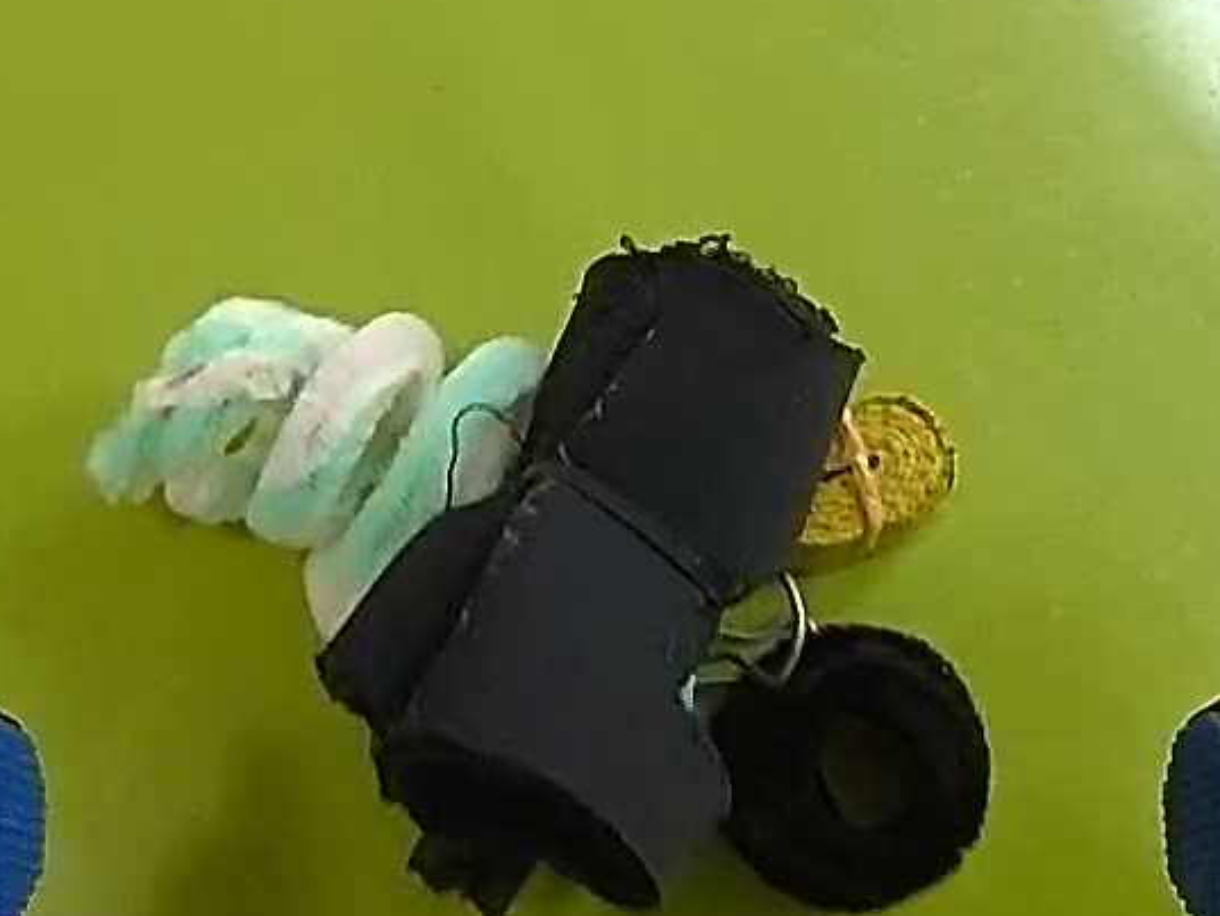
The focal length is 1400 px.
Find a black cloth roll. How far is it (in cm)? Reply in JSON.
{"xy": [614, 578], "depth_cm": 13.5}
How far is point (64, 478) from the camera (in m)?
0.17
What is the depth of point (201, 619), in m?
0.17
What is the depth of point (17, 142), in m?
0.19
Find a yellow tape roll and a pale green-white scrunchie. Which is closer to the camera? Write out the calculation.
Yellow tape roll: pixel (884, 480), depth ≈ 18.2 cm
Pale green-white scrunchie: pixel (296, 430), depth ≈ 15.0 cm
Comparison: 15.0 < 18.2
Closer: pale green-white scrunchie
